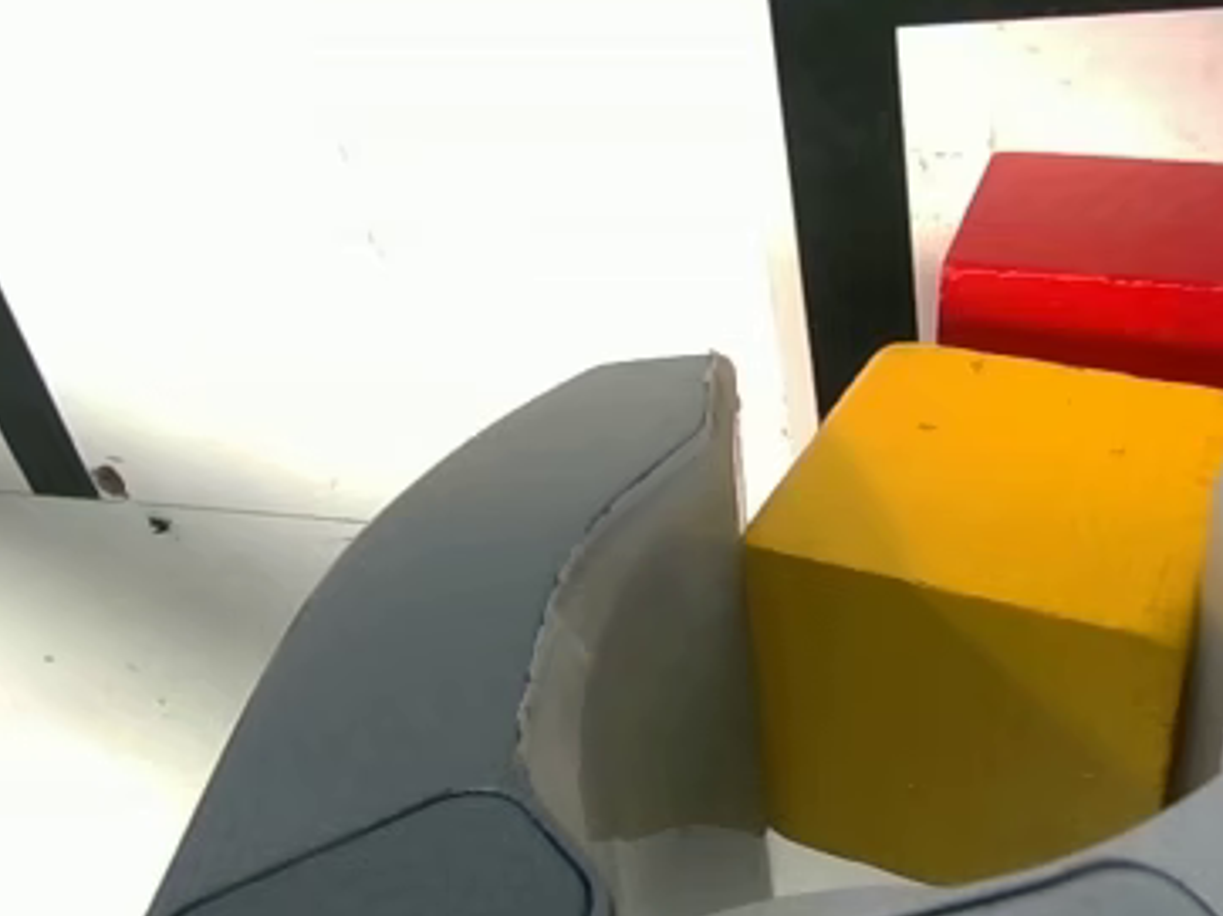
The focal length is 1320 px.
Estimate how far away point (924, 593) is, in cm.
10.9
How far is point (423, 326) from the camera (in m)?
0.24
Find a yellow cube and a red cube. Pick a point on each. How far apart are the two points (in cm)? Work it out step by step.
Yellow cube: at (974, 559), depth ≈ 11.0 cm
Red cube: at (1133, 268), depth ≈ 15.0 cm
Difference across the image ≈ 4.0 cm
Depth difference = 15.0 - 11.0 = 4.0 cm
Straight-line distance = √(difference across the image² + depth difference²) = √(4.0² + 4.0²) = 5.7 cm
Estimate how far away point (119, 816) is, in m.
0.36
